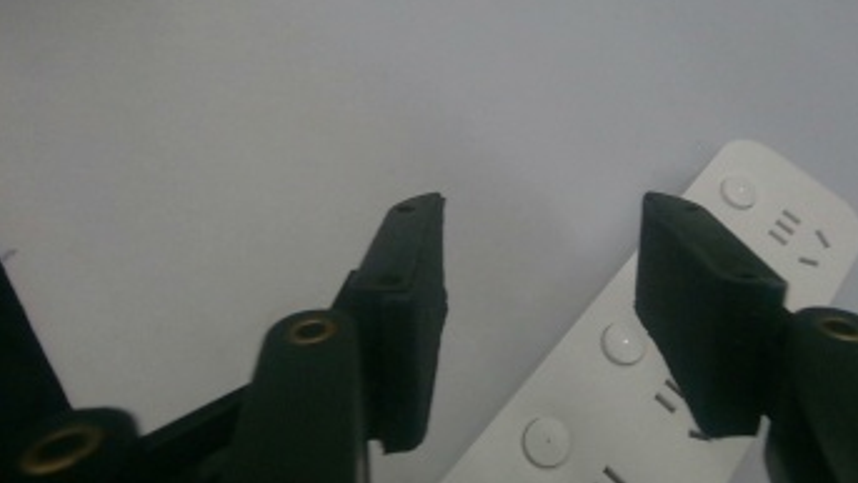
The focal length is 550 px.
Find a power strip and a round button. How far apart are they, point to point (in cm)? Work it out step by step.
Power strip: at (594, 439), depth ≈ 16.9 cm
Round button: at (546, 436), depth ≈ 16.7 cm
Difference in the image plane ≈ 1.5 cm
Depth difference = 16.9 - 16.7 = 0.2 cm
Total distance = √(difference in the image plane² + depth difference²) = √(1.5² + 0.2²) = 1.5 cm
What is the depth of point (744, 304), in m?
0.072
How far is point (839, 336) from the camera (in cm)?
6.5
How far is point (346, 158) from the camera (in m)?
0.245
